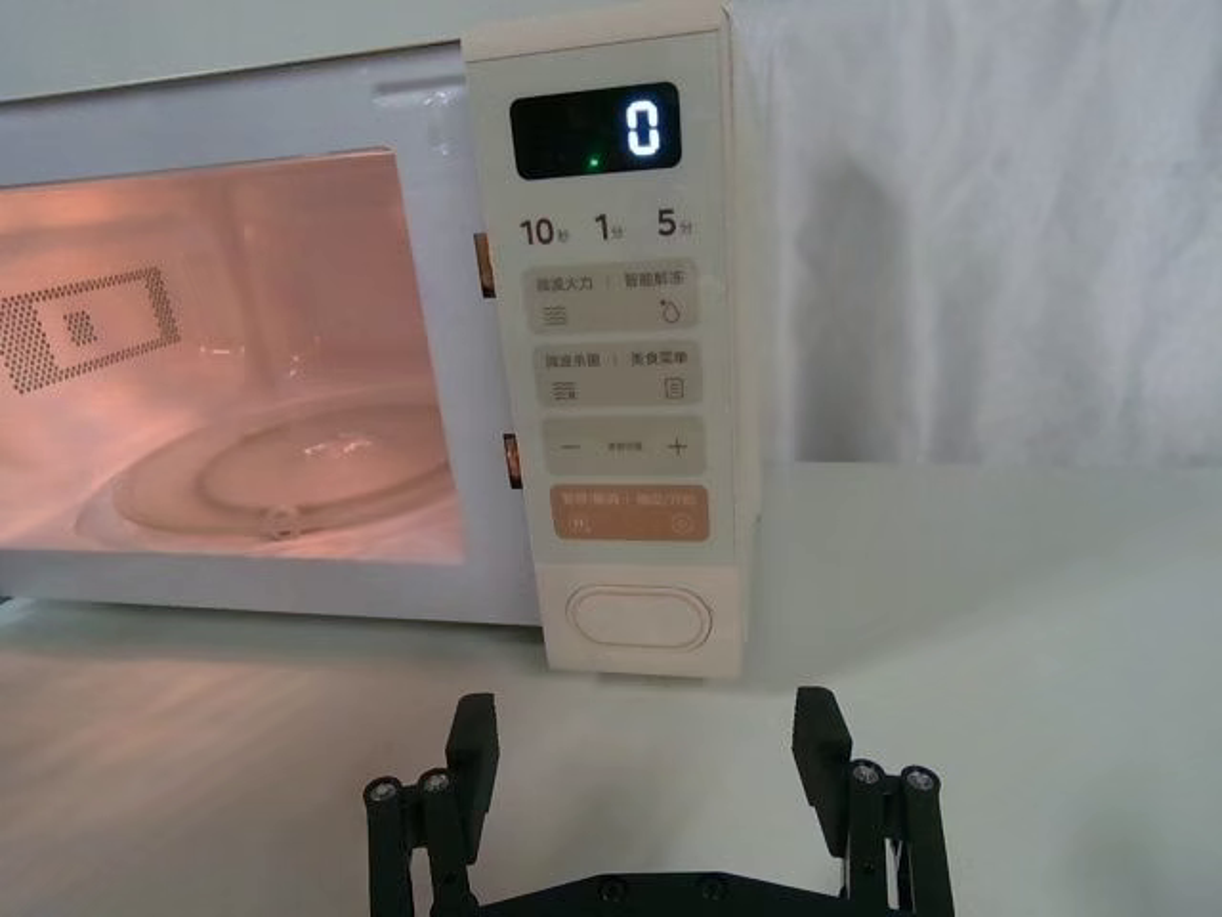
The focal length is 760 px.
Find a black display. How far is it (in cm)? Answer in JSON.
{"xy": [594, 130], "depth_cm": 22.8}
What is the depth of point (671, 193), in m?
0.23
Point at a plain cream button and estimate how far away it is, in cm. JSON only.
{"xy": [644, 619], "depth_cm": 29.5}
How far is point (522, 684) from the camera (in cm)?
32.8
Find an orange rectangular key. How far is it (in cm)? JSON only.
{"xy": [631, 512], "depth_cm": 27.8}
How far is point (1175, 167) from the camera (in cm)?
48.0
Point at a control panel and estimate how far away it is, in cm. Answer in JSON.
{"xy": [611, 365], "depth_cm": 25.6}
